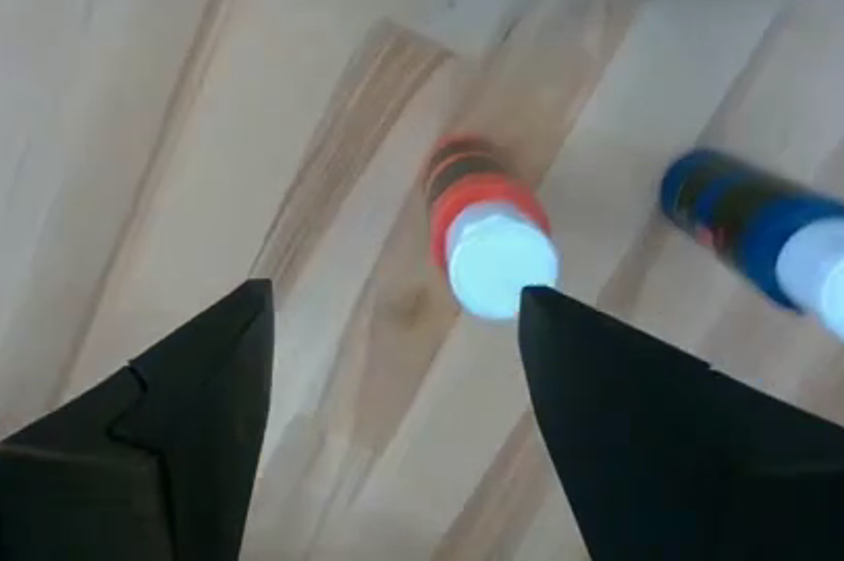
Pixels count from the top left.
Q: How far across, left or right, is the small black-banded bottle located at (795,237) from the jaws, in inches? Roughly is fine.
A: right by 5 in
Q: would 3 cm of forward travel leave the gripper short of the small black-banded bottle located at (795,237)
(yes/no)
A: yes
